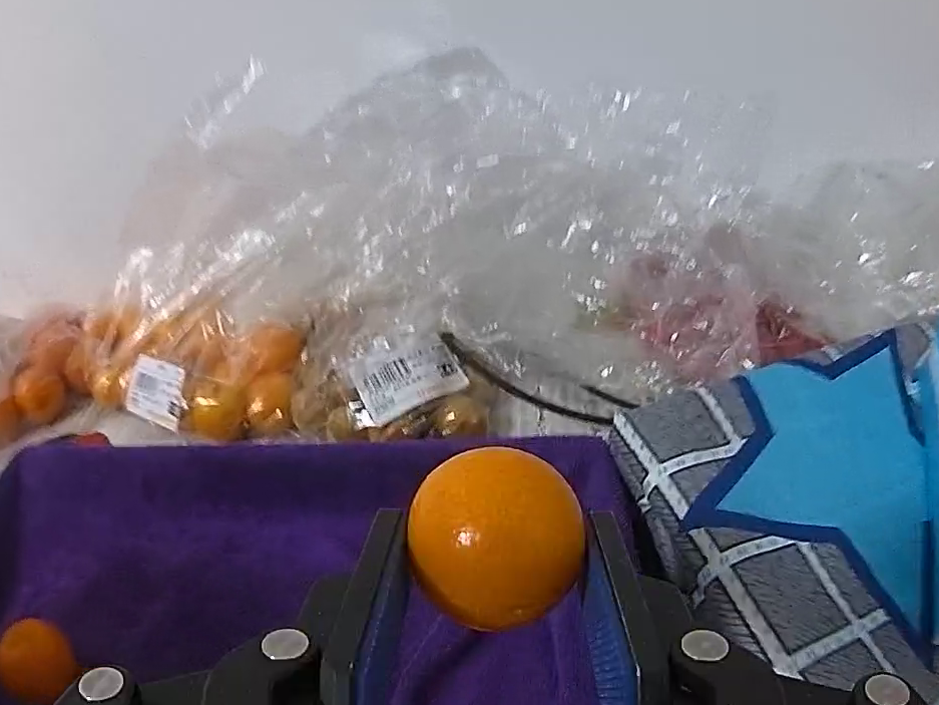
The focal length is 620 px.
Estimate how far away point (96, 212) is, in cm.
37.7
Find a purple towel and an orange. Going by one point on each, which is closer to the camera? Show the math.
Purple towel: pixel (162, 556), depth: about 26.1 cm
Orange: pixel (496, 523), depth: about 10.1 cm
Comparison: 10.1 < 26.1
Closer to the camera: orange
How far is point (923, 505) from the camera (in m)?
0.210
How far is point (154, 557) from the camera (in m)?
0.260
